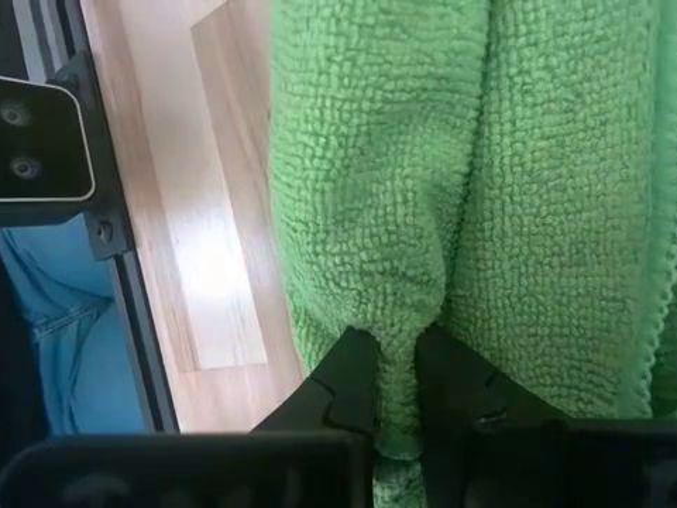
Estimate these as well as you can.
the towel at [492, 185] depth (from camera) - 96 millimeters.
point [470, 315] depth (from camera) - 99 millimeters.
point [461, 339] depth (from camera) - 100 millimeters.
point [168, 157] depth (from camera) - 165 millimeters.
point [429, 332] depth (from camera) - 95 millimeters.
